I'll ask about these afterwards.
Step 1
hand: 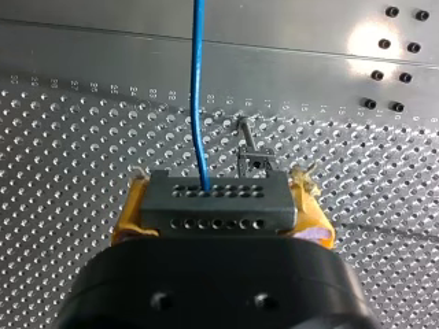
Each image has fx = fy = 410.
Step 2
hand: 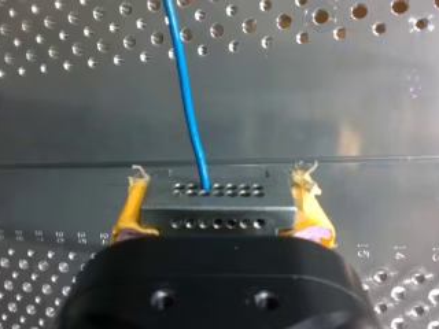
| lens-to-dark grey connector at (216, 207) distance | 11 centimeters. |
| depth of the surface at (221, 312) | 7 centimeters. |
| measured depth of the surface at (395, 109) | 23 centimeters. |
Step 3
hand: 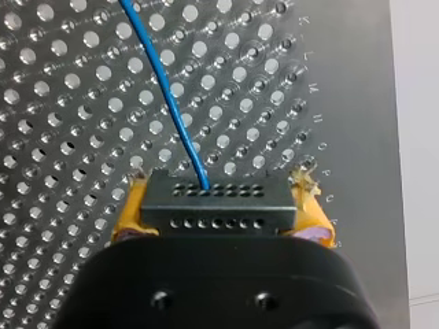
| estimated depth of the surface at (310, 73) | 28 centimeters. |
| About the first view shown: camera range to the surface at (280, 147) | 48 centimeters. |
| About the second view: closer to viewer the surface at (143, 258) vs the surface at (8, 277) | The surface at (143, 258). |
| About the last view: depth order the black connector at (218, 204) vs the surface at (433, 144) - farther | The surface at (433, 144). |
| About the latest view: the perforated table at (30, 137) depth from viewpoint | 27 centimeters. |
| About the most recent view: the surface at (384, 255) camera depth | 35 centimeters. |
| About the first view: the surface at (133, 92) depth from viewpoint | 45 centimeters. |
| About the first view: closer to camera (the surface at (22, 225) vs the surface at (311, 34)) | The surface at (311, 34). |
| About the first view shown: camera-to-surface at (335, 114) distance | 46 centimeters. |
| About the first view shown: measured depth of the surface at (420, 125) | 46 centimeters. |
